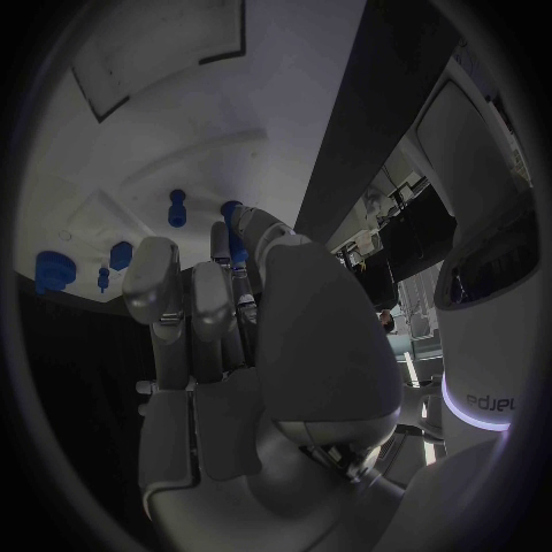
Prompt: What's the camera's distance to the spot at pixel (346, 115)? Roughly is fine.
Response: About 0.09 metres

Prompt: What's the depth of the spot at pixel (153, 217) in this frame? Roughly is fine.
Response: About 0.11 metres

Prompt: What distance is the spot at pixel (354, 216) from the camera at? Roughly is fine.
Response: About 1.09 metres

Prompt: Depth estimate for the spot at pixel (138, 242), please. Roughly is fine.
Response: About 0.12 metres

Prompt: Depth to the spot at pixel (212, 189), please. Roughly is fine.
Response: About 0.11 metres

